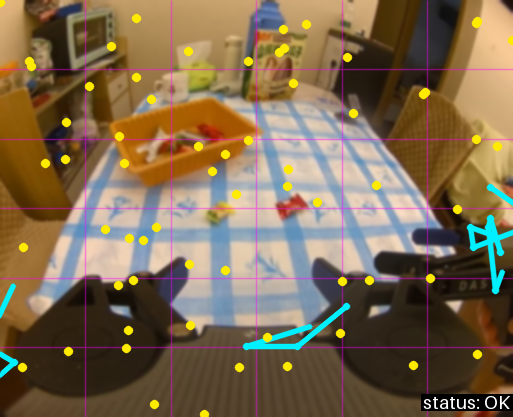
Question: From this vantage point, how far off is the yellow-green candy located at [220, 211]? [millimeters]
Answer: The yellow-green candy located at [220, 211] sits about 382 mm away.

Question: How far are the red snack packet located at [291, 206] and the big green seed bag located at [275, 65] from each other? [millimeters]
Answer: It's about 509 mm.

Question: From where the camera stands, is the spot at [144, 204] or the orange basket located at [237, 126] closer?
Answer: The spot at [144, 204] is closer.

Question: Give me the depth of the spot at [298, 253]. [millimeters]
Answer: Around 357 mm.

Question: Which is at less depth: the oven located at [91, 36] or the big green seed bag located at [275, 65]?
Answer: The big green seed bag is closest.

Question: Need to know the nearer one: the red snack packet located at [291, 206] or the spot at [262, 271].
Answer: That's the spot at [262, 271].

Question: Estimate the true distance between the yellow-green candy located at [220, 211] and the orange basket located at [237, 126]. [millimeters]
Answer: About 229 mm.

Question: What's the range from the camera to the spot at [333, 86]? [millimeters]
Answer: Around 1103 mm.

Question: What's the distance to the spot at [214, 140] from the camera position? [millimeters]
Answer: That's 499 mm.

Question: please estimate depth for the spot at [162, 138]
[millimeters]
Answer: Its depth is about 496 mm.

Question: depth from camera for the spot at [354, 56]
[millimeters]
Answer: Depth: 955 mm.

